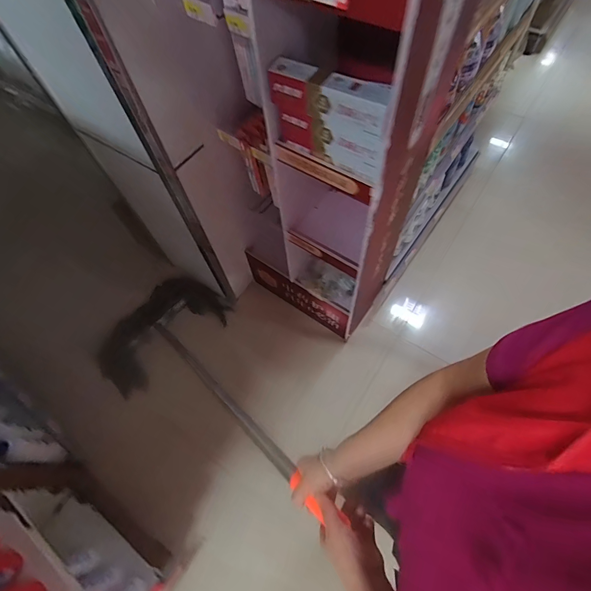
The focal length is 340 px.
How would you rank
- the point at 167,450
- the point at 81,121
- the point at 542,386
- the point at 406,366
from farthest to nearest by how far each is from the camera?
the point at 406,366
the point at 167,450
the point at 81,121
the point at 542,386

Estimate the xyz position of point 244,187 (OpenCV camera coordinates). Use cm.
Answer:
(-16.4, -34.5, 108.0)

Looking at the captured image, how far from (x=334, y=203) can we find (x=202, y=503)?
109.7cm

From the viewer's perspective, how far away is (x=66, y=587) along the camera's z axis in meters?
0.759

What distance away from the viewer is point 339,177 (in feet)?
2.253

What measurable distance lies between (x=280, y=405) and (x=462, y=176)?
4.483ft

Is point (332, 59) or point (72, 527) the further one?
point (72, 527)

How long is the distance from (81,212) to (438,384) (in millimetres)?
2194

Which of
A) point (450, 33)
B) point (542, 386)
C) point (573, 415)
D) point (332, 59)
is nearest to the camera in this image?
point (573, 415)

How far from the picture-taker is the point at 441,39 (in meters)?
0.511

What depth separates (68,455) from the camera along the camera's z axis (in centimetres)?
114.4

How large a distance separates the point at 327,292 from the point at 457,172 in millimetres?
953

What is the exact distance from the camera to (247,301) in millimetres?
1467

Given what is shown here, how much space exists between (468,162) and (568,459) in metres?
1.768

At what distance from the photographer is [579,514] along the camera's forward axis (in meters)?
0.179

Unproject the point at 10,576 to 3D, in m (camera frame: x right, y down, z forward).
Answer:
(-0.604, 0.595, 0.715)

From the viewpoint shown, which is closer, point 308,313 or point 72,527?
point 72,527

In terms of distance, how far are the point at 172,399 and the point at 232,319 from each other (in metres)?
0.394

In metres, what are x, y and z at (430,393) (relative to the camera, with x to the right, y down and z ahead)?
(0.161, 0.117, 0.404)

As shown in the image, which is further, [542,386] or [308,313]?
[308,313]

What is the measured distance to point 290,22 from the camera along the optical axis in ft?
1.993

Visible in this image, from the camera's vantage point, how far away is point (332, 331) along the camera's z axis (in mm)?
1411

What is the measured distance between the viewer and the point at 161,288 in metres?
1.517
